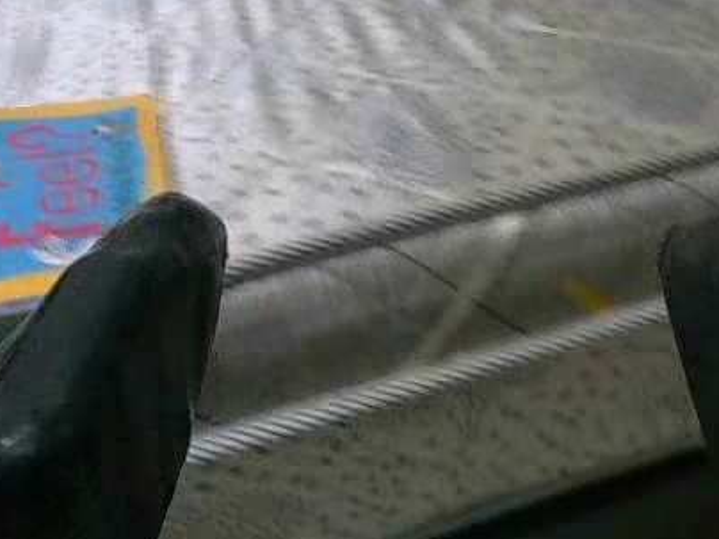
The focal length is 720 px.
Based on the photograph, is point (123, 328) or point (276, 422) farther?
point (276, 422)

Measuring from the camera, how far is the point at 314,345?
321 millimetres

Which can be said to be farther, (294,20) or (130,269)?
(294,20)

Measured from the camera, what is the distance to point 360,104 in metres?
0.414

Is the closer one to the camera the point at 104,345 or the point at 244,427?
the point at 104,345

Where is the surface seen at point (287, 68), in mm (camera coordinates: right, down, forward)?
(-46, -128, 453)

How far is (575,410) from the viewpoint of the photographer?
1.280ft

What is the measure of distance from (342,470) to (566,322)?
130 millimetres

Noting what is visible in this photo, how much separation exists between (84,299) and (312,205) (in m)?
0.276

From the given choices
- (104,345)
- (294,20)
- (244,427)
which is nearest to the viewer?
(104,345)

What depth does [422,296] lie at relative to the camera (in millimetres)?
327

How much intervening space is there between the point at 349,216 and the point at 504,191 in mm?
75

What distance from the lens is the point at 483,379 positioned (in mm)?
352

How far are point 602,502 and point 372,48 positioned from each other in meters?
0.329

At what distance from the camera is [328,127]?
397mm

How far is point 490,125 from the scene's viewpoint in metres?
0.389

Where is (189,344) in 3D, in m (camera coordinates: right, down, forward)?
(-0.020, 0.009, 0.088)

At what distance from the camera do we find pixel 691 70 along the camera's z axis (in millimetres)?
423

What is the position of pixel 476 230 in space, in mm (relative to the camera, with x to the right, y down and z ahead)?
(53, -18, 330)

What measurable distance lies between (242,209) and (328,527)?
0.573 feet

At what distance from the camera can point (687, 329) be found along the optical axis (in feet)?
0.311

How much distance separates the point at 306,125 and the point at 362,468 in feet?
0.603

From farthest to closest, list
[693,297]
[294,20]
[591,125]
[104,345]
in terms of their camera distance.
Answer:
[294,20], [591,125], [693,297], [104,345]
